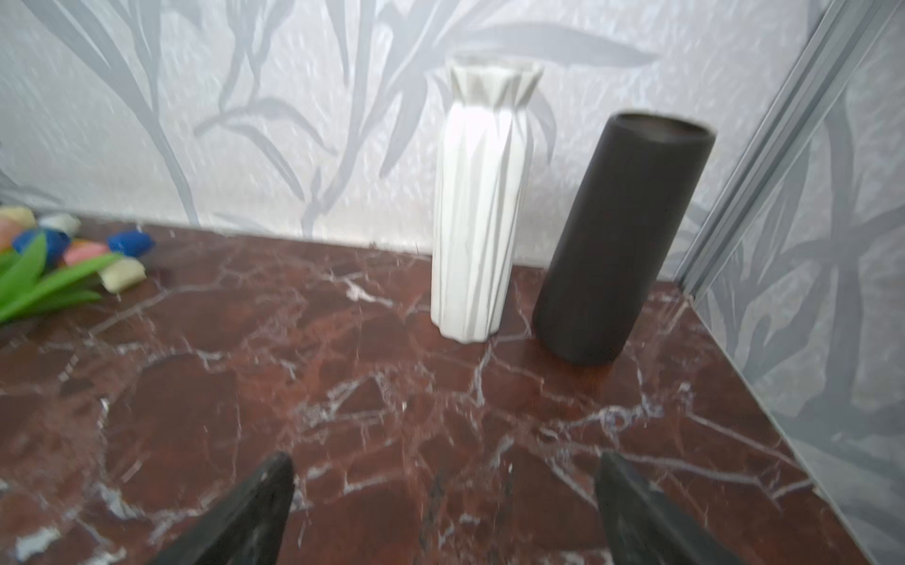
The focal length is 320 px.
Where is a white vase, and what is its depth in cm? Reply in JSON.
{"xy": [485, 140], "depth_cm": 23.7}
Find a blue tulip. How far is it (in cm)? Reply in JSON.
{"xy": [133, 244], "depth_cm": 40.7}
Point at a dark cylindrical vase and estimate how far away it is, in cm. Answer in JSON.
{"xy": [652, 154], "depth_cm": 21.7}
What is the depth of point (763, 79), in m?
0.352
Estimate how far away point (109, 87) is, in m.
0.447
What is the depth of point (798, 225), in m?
0.349
